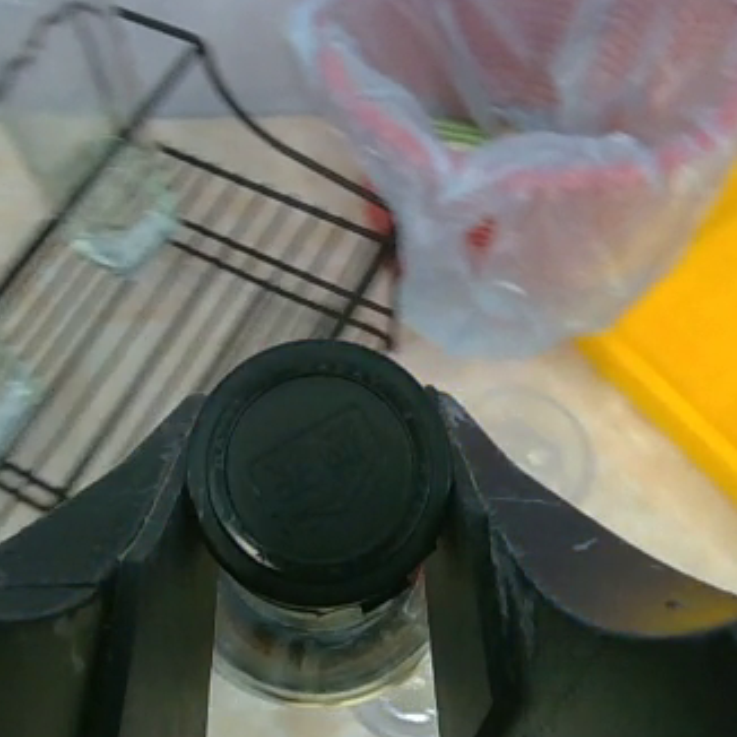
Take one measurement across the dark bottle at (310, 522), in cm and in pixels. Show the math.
True span ≈ 2.7 cm
Edge pixels: (202, 522), (439, 522)
Apparent span = 439 − 202 = 237 px
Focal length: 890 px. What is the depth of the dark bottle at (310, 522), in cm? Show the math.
Distance = focal length × true span / apparent span = 890 × 2.7 / 237 = 10.1 cm
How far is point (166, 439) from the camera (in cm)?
12.0
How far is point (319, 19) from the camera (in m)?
0.473
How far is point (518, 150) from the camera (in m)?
0.431
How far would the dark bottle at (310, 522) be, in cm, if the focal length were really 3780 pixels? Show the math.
Distance = focal length × true span / apparent span = 3780 × 2.7 / 237 = 43.1 cm
